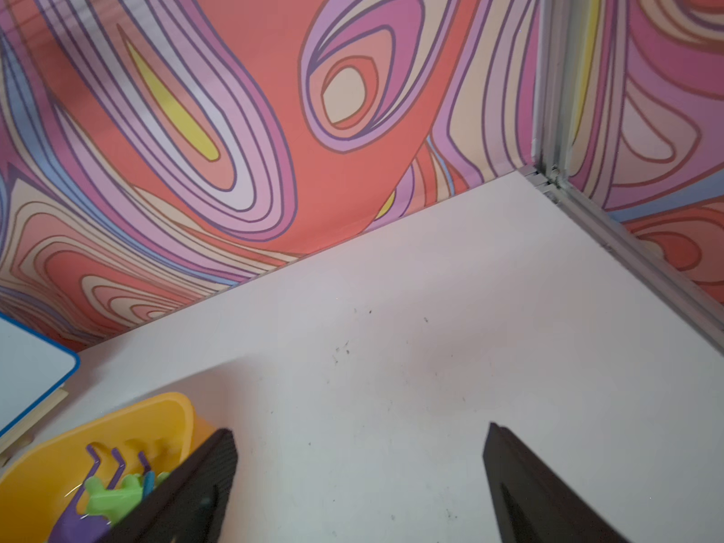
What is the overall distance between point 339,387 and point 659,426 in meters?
0.272

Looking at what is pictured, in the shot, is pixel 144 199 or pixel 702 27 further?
pixel 144 199

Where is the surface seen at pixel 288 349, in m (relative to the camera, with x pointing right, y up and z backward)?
(-0.096, -0.094, -0.395)

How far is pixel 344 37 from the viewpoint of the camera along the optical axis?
0.361m

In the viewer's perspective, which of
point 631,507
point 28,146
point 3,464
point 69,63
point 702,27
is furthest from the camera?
point 3,464

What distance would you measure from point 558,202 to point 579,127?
9.4 cm

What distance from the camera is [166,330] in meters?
0.509

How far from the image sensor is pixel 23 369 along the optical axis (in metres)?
0.418

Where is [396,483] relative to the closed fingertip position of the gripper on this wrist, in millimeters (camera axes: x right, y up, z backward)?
(28, -118, -164)

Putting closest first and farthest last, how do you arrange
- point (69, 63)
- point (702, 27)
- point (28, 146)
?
point (702, 27) → point (69, 63) → point (28, 146)

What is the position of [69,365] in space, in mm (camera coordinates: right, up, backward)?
(-427, -128, -448)

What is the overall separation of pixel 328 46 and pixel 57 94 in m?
0.323

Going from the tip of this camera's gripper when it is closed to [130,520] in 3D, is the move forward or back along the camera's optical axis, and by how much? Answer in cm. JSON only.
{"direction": "back", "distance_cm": 3.3}

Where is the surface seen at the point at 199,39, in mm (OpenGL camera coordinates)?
(-184, 245, -346)

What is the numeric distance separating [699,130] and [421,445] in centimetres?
36.3

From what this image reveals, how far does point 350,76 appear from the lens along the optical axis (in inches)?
15.14

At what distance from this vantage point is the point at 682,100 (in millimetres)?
275

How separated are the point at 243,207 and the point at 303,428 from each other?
1.021 feet

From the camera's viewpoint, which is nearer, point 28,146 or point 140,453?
point 140,453

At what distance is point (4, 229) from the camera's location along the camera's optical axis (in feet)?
1.463

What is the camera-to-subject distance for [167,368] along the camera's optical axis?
0.450 meters

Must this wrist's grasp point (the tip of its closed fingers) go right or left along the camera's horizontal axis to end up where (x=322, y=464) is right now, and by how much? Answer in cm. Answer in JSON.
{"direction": "left", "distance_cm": 3.9}

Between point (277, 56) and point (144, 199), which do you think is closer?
point (277, 56)

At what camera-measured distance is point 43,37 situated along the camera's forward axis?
329 mm

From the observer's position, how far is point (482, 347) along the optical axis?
0.309 metres

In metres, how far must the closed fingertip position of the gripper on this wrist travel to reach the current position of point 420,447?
0.206

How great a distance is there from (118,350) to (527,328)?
62.1 cm
